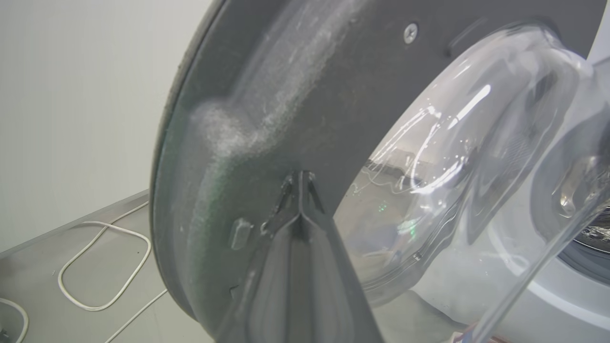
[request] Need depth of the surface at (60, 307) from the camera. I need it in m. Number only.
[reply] 0.531
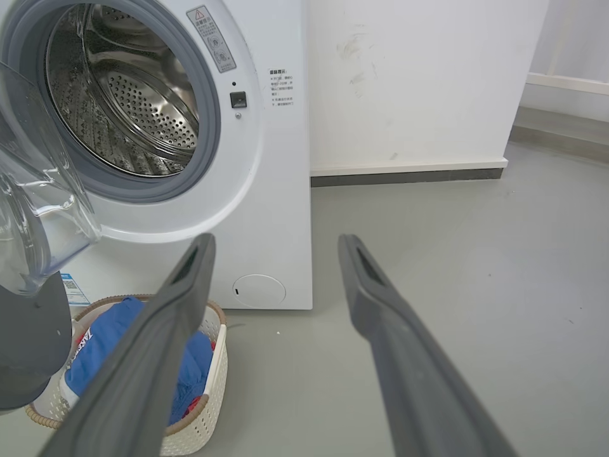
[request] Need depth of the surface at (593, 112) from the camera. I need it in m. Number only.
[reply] 1.413
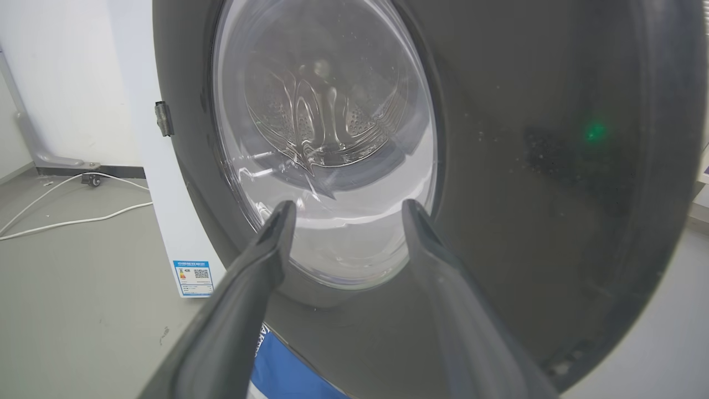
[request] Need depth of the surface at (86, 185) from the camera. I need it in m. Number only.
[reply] 0.995
